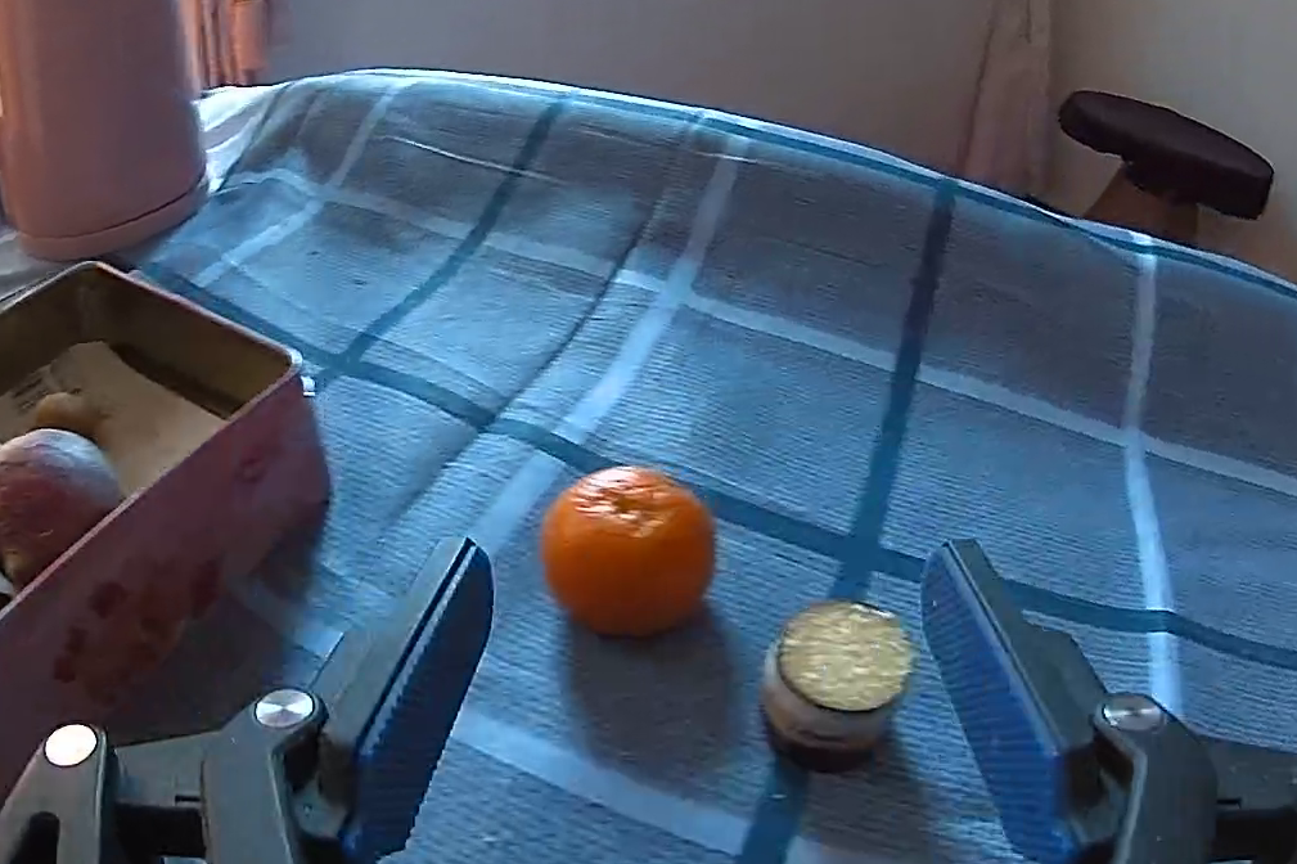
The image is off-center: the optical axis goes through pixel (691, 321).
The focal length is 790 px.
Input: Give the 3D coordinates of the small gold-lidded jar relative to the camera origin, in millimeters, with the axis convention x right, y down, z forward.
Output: (32, 74, 171)
